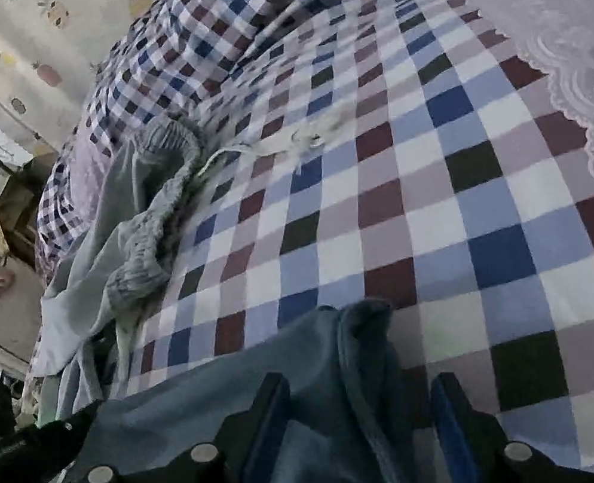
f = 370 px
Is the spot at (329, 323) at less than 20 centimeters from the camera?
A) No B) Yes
B)
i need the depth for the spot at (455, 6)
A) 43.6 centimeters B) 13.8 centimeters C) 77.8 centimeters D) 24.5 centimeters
D)
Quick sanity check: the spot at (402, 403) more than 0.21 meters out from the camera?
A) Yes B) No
B)
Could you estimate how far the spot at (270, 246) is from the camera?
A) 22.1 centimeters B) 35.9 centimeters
A)
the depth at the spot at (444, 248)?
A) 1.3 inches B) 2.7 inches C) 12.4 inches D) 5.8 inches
D)
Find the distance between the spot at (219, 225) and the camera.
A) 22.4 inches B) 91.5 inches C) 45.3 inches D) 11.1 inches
D)
